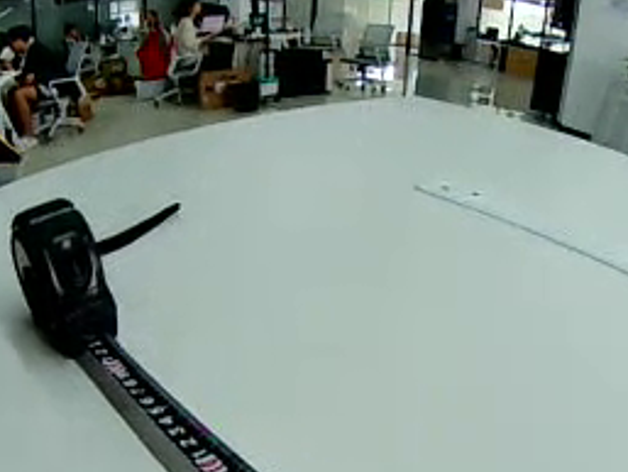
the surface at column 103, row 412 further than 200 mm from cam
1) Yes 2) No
1)
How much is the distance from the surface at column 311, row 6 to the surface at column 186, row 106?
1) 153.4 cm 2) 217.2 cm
2)
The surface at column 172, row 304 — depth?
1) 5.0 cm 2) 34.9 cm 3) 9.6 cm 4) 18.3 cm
2)
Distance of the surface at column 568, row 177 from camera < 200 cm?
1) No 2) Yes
2)
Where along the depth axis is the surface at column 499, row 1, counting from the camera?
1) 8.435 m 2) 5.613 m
2)
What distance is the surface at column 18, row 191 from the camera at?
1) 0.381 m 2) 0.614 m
2)
